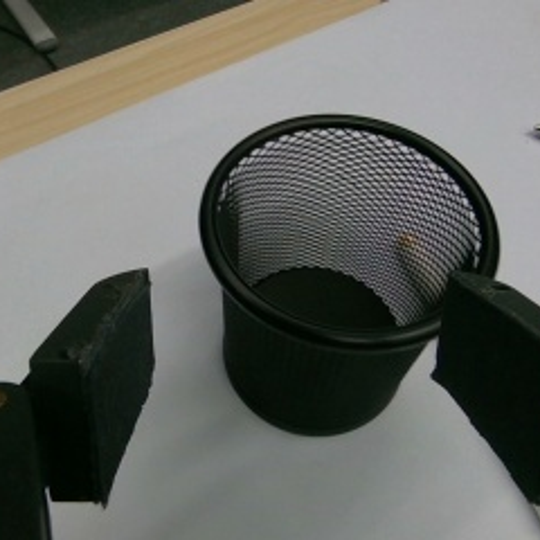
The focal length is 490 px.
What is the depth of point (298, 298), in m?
0.238
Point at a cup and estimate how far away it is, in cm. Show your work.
Location: (347, 212)
Edges: (230, 374), (421, 138)
Size in the image = sqrt((421 - 230)**2 + (374 - 138)**2) = 304 px
Actual size ~ 11.8 cm
Distance from the camera = focal length * actual size / size in the image = 490 * 11.8 / 304 = 19.0 cm
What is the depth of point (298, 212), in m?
0.211
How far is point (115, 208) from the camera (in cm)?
27.8
